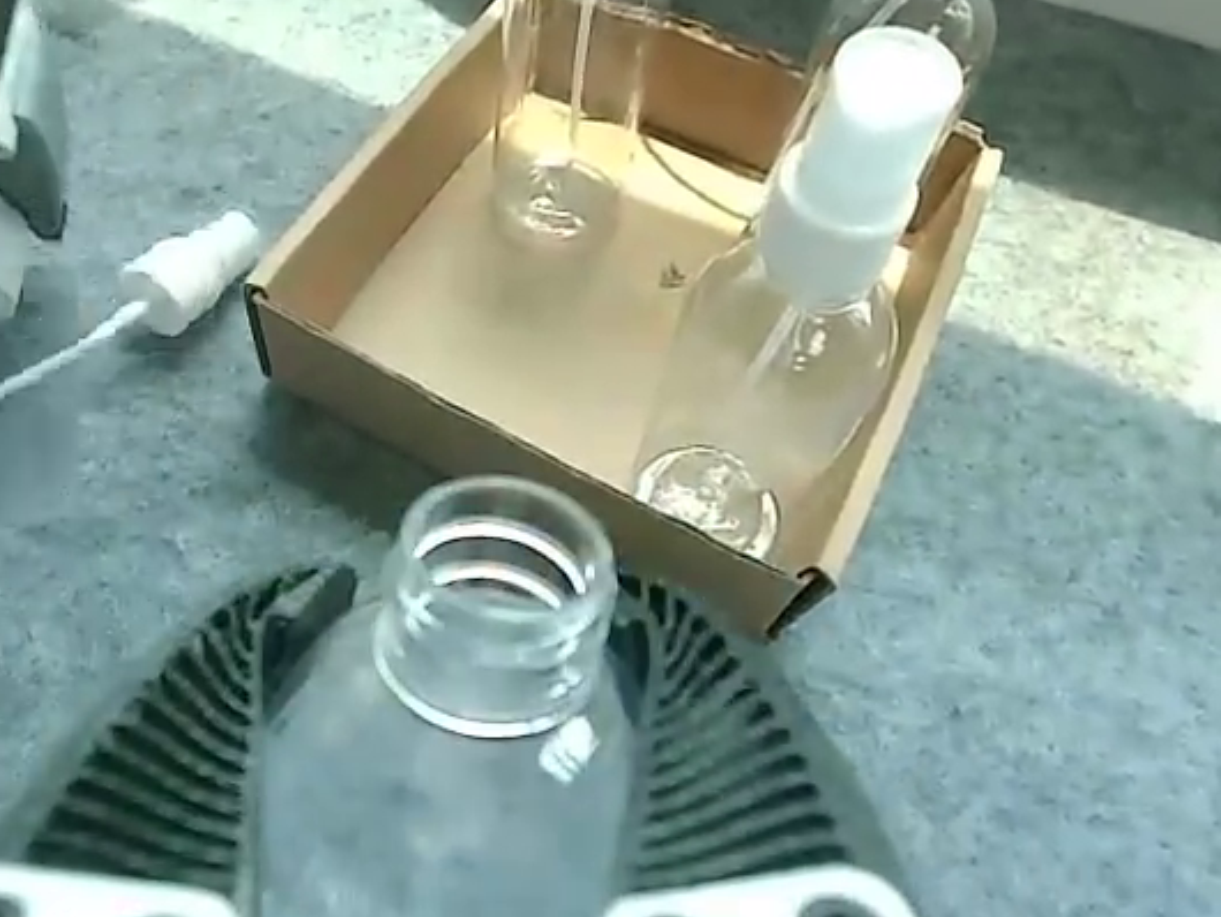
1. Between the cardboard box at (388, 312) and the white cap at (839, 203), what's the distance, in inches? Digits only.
6.5
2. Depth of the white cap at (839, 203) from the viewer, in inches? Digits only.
6.2
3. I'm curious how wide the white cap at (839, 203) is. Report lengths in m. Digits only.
0.019
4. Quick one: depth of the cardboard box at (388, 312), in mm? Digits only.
299
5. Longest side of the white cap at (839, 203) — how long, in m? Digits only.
0.047
